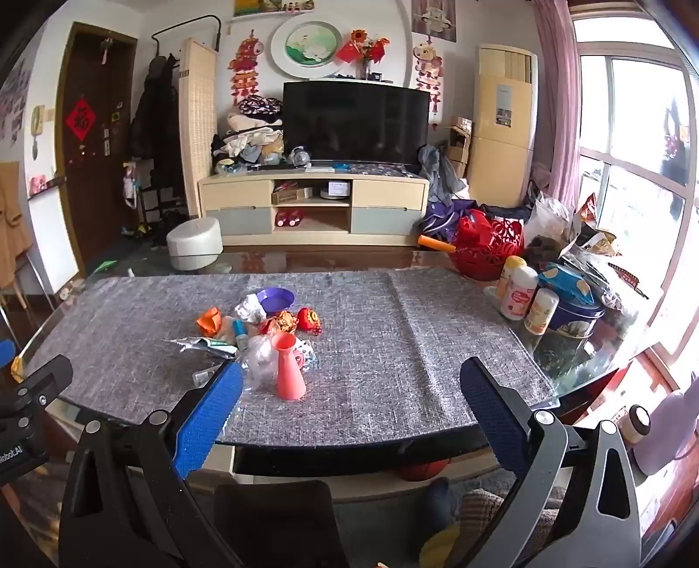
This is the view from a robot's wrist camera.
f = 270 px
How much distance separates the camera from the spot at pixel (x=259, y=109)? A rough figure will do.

1.51 meters

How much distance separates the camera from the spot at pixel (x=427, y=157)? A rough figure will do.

1.73 meters

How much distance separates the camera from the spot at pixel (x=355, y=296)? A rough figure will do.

0.52 meters

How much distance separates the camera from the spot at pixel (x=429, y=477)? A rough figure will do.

0.44 meters

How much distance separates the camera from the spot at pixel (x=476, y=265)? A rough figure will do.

0.56 meters

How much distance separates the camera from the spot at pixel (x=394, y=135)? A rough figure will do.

1.75 meters

